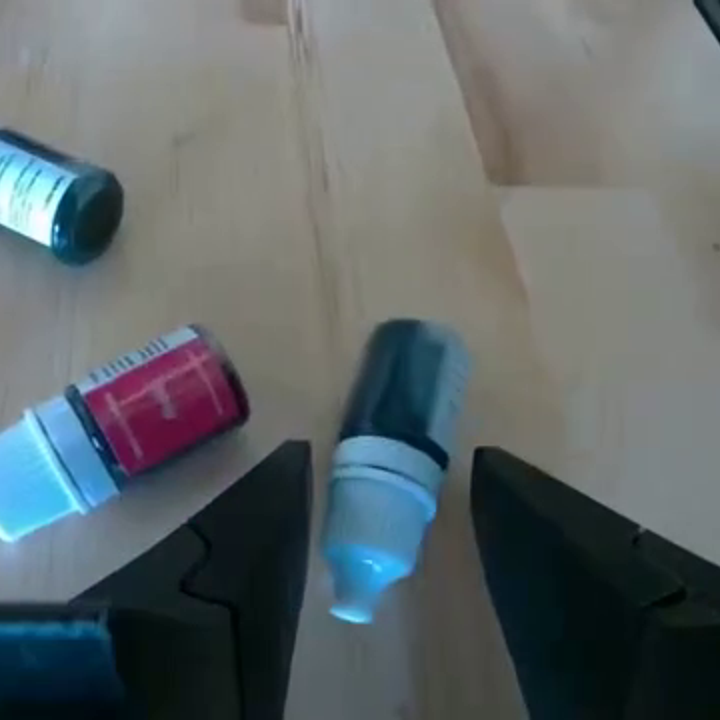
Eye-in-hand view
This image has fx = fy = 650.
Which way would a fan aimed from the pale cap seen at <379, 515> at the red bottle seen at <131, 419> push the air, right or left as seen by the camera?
Left

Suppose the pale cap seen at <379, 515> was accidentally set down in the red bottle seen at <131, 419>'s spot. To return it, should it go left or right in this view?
Right

